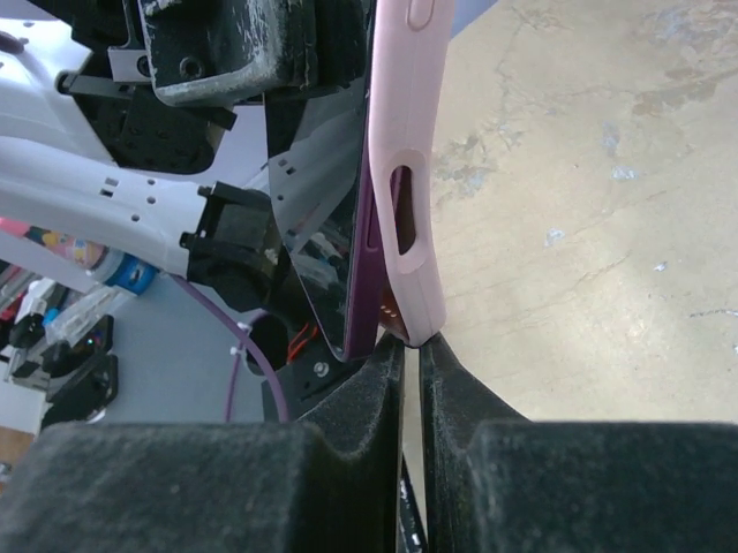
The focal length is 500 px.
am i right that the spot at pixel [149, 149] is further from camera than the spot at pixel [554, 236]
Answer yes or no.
No.
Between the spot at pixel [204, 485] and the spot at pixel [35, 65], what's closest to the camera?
the spot at pixel [204, 485]
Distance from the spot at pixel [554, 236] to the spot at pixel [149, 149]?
The distance is about 279 millimetres.
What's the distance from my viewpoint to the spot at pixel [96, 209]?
I'd estimate 380 millimetres.
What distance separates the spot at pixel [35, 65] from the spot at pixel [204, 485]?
My estimate is 307 millimetres.
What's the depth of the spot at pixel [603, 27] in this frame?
Around 444 millimetres.
